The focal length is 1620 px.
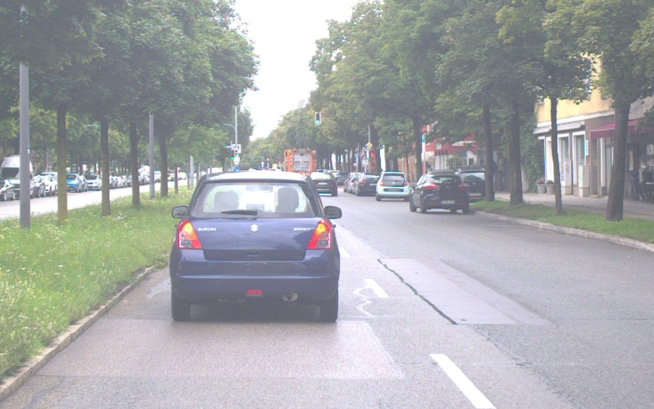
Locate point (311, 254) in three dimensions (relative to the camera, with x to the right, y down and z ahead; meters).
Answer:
(-0.15, 0.46, 15.07)

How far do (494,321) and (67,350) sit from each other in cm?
531

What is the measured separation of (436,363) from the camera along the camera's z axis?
12691 millimetres

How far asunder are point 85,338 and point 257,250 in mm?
1971

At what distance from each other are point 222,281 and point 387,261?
1160cm

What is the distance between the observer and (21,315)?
36.8 feet

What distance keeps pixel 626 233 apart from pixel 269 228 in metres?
22.0

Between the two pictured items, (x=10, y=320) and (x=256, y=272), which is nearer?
(x=10, y=320)

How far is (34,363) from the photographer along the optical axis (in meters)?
11.4

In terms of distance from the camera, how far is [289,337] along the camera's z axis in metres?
14.7

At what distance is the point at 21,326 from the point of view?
11.0 meters

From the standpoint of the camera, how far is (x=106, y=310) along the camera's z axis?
15976 mm

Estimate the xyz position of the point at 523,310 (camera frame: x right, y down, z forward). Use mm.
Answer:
(2153, 1156, 17785)

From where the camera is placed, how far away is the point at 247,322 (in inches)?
600

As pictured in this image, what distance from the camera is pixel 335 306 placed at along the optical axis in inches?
601

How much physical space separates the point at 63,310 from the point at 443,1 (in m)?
39.6

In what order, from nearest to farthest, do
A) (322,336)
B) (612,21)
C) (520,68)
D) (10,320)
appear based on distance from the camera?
(10,320), (322,336), (612,21), (520,68)

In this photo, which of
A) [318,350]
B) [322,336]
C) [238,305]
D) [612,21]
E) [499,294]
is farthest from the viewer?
[612,21]

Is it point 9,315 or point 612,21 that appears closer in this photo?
point 9,315

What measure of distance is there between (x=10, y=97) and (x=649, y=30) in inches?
528

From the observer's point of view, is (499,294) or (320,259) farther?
(499,294)

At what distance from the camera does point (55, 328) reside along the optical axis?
13.0m

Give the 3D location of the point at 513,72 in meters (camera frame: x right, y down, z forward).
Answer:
(5.34, -3.76, 46.50)
